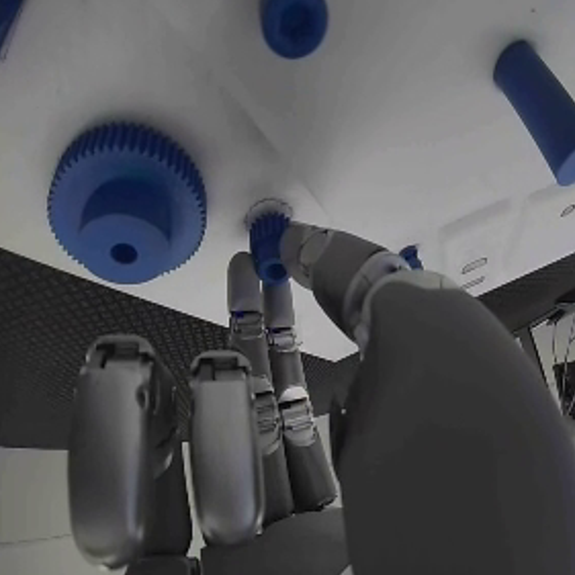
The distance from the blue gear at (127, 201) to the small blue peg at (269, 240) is 6 centimetres.
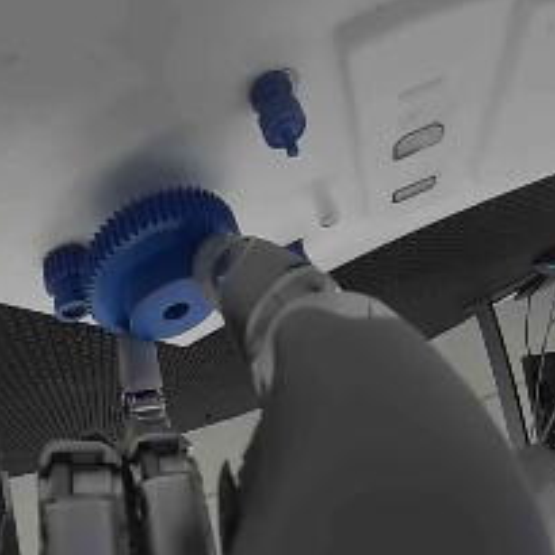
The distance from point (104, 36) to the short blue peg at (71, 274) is 8 centimetres.
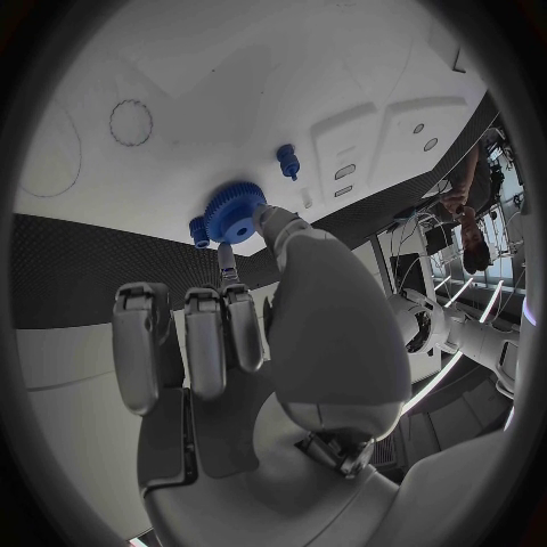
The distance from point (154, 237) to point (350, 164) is 23 centimetres.
